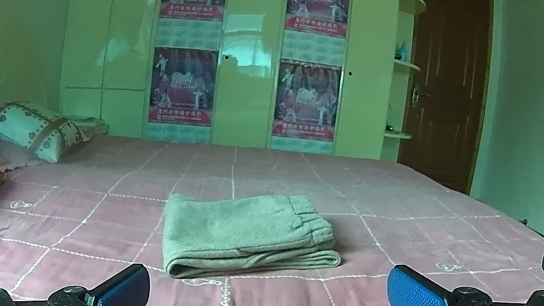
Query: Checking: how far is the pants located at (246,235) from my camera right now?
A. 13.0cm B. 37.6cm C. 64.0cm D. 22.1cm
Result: C
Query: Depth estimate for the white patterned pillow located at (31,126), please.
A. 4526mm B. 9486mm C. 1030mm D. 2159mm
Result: C
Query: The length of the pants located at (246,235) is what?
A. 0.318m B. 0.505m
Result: A
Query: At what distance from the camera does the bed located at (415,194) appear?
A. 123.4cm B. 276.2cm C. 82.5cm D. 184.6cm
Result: A
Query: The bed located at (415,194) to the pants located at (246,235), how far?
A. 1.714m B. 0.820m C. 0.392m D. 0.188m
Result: B
